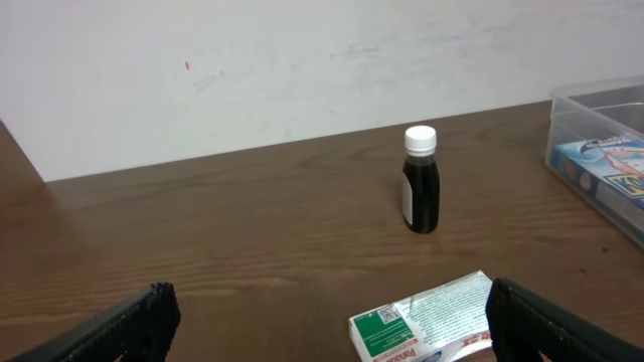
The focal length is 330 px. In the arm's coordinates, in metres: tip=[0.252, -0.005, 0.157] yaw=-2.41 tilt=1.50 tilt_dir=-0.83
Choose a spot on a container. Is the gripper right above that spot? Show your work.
Container: pixel (596, 140)
Spot straight below the gripper: below the picture
Error right in the picture ≈ 0.267 m
Error up in the picture ≈ 0.242 m
Picture right, in the arm's axes = (cos(yaw), sin(yaw)) = (cos(-2.41), sin(-2.41)) = (-0.744, -0.668)
Picture up, in the arm's axes = (-sin(yaw), cos(yaw)) = (0.668, -0.744)
Move = error right × picture right + error up × picture up = 0.267 × (-0.744, -0.668) + 0.242 × (0.668, -0.744) = (-0.037, -0.358) m
Target = tip + move = (0.252, -0.005) + (-0.037, -0.358) = (0.215, -0.363) m
Distance to move = √((-0.037)² + (-0.358)²) = 0.360 m
Lined up (within 0.02 m)? 0.360 ≥ 0.02, so no
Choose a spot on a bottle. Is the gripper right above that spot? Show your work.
Bottle: pixel (421, 184)
Spot straight below the gripper: below the picture
Error right in the picture ≈ 0.084 m
Error up in the picture ≈ 0.218 m
Picture right, in the arm's axes = (cos(yaw), sin(yaw)) = (cos(-2.41), sin(-2.41)) = (-0.744, -0.668)
Picture up, in the arm's axes = (-sin(yaw), cos(yaw)) = (0.668, -0.744)
Move = error right × picture right + error up × picture up = 0.084 × (-0.744, -0.668) + 0.218 × (0.668, -0.744) = (0.083, -0.218) m
Target = tip + move = (0.252, -0.005) + (0.083, -0.218) = (0.335, -0.223) m
Distance to move = √(0.083² + (-0.218)²) = 0.233 m
Lined up (within 0.02 m)? 0.233 ≥ 0.02, so no
